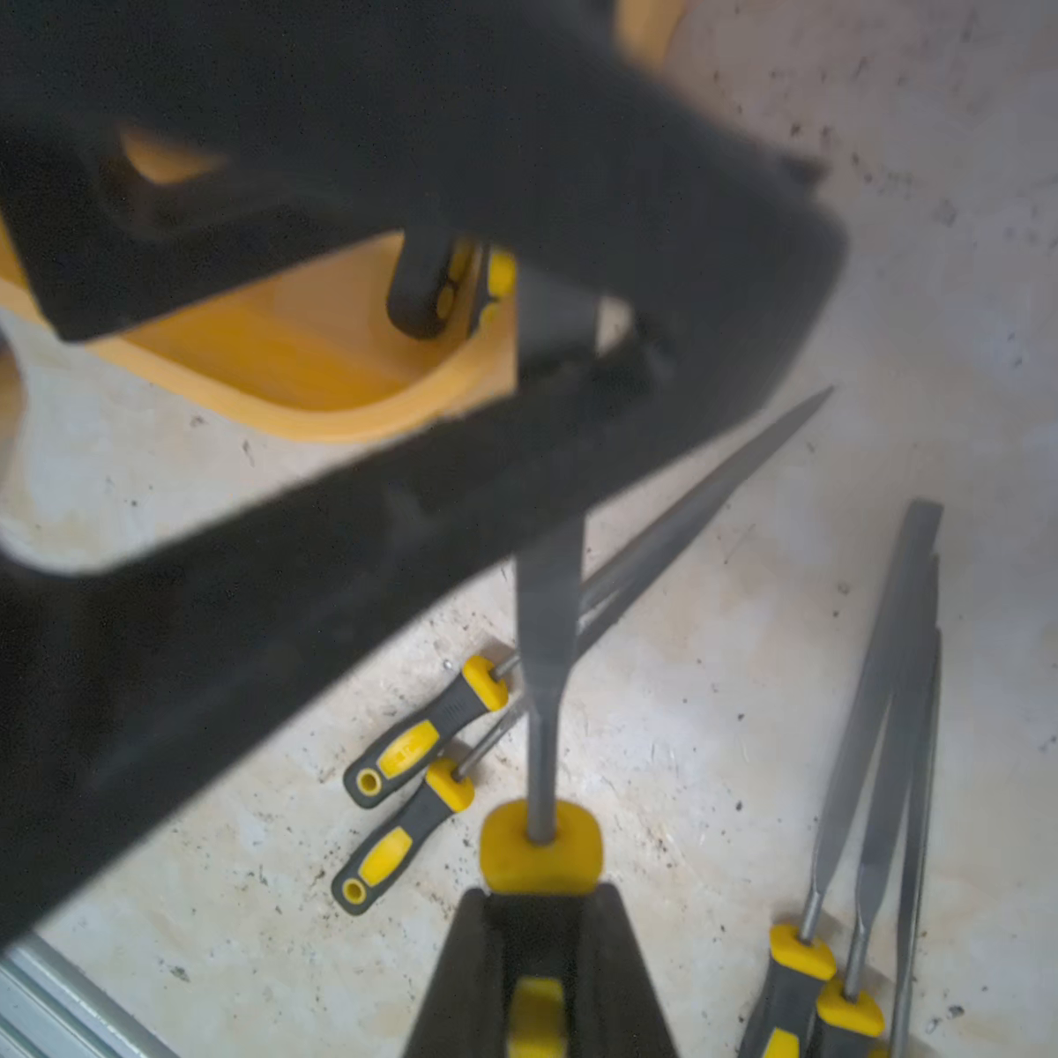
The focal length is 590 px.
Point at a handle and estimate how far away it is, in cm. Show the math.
Pixel: (476, 696)
Edge pixels: (352, 799), (494, 676)
Size in pixels = √((494 - 352)² + (799 - 676)²) = 188 px
Physical size ≈ 5.9 cm
Depth = focal length × physical size / size in pixels = 590 × 5.9 / 188 = 18.5 cm
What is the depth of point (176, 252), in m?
0.077
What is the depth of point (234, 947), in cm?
23.0
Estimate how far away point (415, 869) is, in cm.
20.2
